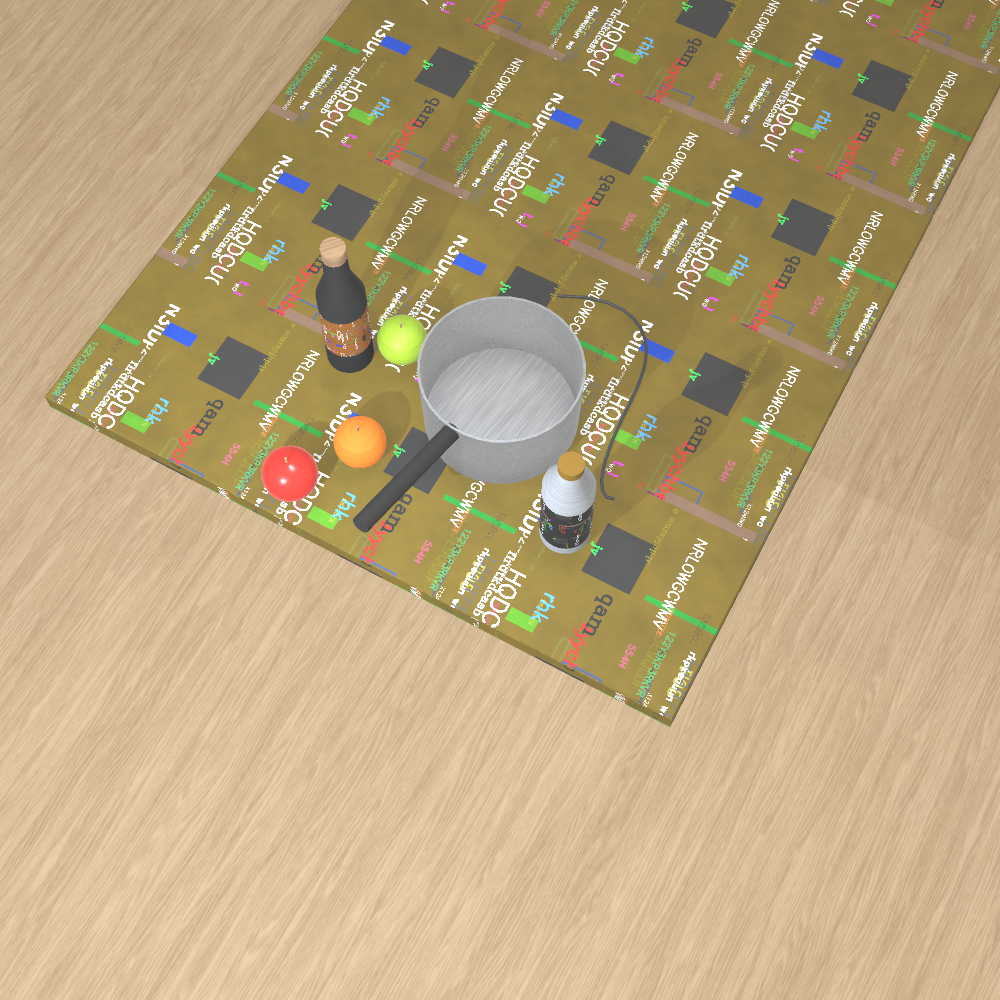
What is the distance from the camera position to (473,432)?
187.3cm

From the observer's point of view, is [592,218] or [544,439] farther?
[592,218]

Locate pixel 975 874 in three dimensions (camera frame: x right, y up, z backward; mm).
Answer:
(793, -625, -2518)

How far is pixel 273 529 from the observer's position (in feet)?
9.14

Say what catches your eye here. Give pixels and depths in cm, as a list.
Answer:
- pot (493, 396): 189.5 cm

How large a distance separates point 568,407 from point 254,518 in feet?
3.49

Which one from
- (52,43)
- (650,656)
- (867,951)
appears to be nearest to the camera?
(650,656)

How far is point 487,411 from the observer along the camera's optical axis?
188.6cm

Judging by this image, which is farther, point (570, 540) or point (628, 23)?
point (628, 23)

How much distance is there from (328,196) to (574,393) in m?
0.45

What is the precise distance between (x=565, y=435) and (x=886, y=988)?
1.20 meters

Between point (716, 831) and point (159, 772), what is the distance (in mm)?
955

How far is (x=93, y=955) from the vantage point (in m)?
2.46

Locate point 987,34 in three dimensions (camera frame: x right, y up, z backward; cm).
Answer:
(69.6, 66.5, -215.5)

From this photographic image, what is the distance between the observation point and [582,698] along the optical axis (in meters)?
2.65

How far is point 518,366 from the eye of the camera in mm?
1914

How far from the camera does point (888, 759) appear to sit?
2.60 metres

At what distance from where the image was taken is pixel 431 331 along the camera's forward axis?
5.926 ft
